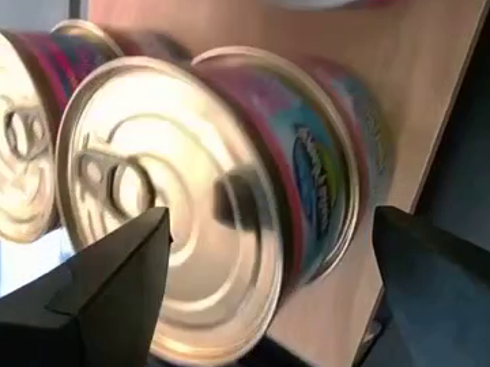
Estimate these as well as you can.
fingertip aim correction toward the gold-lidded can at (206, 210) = 18 millimeters to the left, 1 millimeter up
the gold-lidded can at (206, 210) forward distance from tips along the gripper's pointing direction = 8 millimeters
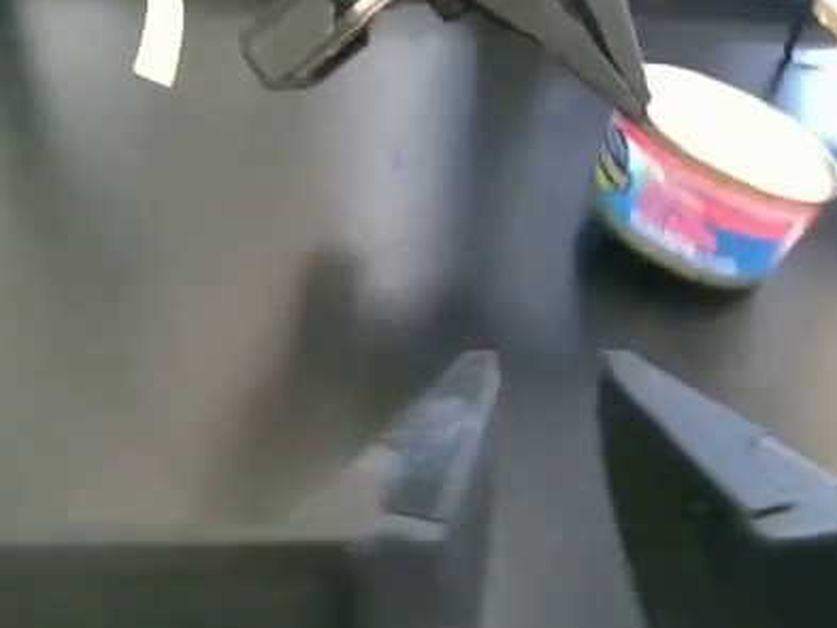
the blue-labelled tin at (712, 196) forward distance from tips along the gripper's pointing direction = 123 millimeters
